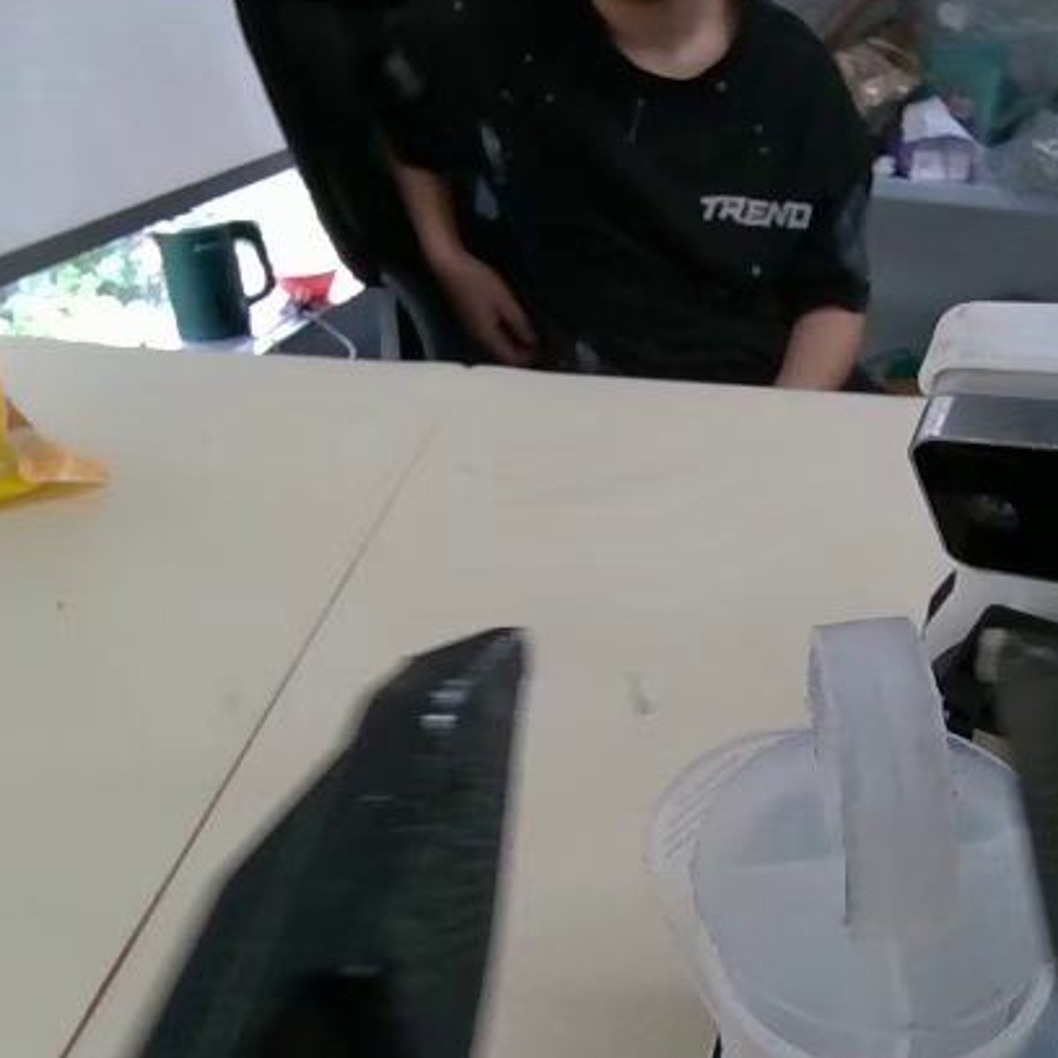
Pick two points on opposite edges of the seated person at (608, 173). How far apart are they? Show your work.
Real span ≈ 47.9 cm
Edge pixels: (393, 169), (870, 178)
Span in the image = √((870 - 393)² + (178 - 169)²) = 477 px
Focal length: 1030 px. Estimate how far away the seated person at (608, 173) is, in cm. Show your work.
Distance = focal length × real span / span in the image = 1030 × 47.9 / 477 = 103.4 cm
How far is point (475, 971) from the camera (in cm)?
8.0
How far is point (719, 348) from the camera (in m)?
1.042
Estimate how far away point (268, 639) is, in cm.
43.3
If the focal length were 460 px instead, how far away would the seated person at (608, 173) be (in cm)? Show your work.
Distance = focal length × real span / span in the image = 460 × 47.9 / 477 = 46.2 cm
